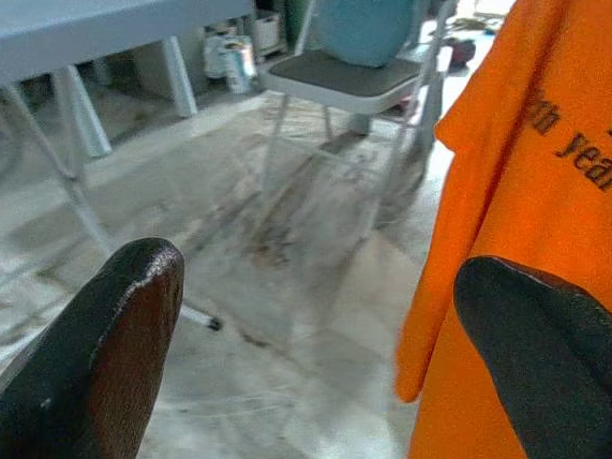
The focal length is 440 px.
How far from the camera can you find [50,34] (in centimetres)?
44.7

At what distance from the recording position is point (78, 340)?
61 mm

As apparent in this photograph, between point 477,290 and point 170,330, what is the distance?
69mm

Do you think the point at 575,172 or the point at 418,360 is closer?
the point at 575,172

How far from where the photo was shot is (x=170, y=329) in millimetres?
97

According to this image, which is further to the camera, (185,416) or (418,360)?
(185,416)

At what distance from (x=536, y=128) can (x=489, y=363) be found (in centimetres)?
31.1

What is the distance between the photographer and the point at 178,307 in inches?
4.04

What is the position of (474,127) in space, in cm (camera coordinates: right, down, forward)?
(15.6, -9.5, 40.6)

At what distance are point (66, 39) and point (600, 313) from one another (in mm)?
539

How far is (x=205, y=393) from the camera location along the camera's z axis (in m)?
0.903

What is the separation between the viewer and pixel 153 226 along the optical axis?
1319 mm

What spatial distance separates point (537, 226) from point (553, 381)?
327 millimetres

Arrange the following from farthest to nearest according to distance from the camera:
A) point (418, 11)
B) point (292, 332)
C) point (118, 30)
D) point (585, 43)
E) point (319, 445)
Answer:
1. point (418, 11)
2. point (292, 332)
3. point (319, 445)
4. point (118, 30)
5. point (585, 43)

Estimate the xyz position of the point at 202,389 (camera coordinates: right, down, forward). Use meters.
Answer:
(-0.222, 0.341, 0.909)

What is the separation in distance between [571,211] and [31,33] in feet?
1.724

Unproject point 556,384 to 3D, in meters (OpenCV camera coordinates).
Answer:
(0.040, 0.025, 0.069)

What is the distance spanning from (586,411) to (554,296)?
0.065 feet

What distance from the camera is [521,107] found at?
1.172ft

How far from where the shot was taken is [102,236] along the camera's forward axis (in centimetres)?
93.5

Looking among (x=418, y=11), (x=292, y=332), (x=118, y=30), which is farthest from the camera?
(x=418, y=11)

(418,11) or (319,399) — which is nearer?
(319,399)

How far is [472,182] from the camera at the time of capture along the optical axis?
419 millimetres
